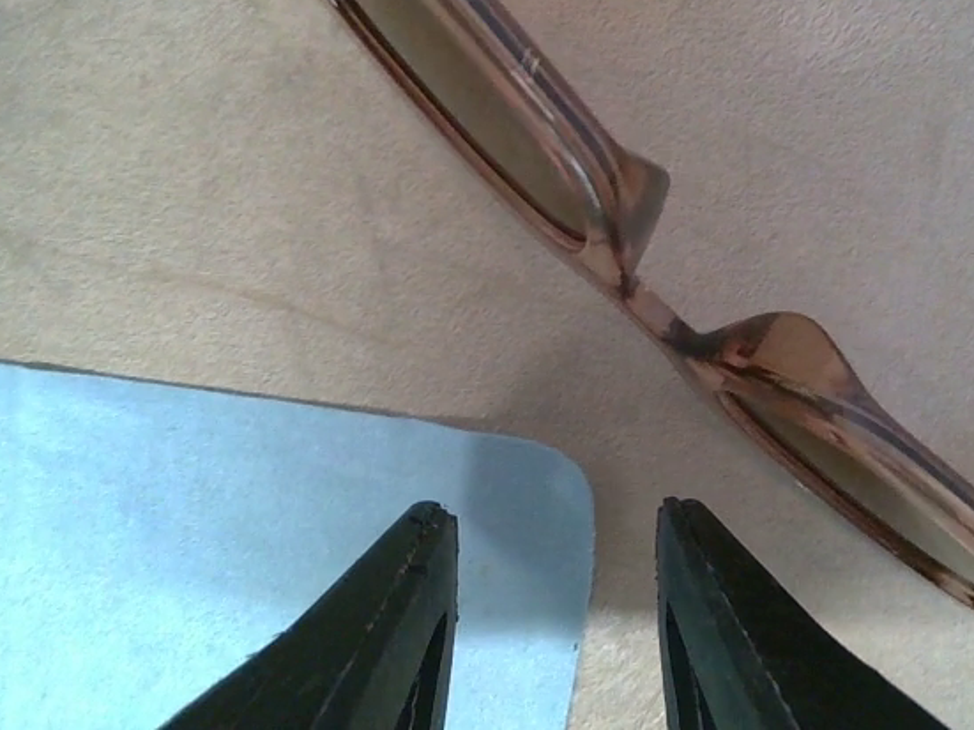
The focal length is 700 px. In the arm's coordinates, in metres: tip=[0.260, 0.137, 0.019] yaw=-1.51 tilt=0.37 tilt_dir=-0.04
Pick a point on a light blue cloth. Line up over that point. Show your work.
Light blue cloth: pixel (170, 522)
Where the gripper would land: (556, 512)
Error right in the picture ≈ -0.059 m
Error up in the picture ≈ 0.000 m
Picture right, in the arm's axes = (cos(yaw), sin(yaw)) = (cos(-1.51), sin(-1.51)) = (0.061, -0.998)
Picture up, in the arm's axes = (-sin(yaw), cos(yaw)) = (0.998, 0.061)
Move = error right × picture right + error up × picture up = -0.059 × (0.061, -0.998) + 0.000 × (0.998, 0.061) = (-0.004, 0.059) m
Goal = tip + move = (0.260, 0.137) + (-0.004, 0.059) = (0.256, 0.196) m
Distance to move = √((-0.004)² + 0.059²) = 0.059 m
Already lined up (within 0.02 m)? 0.059 ≥ 0.02, so no
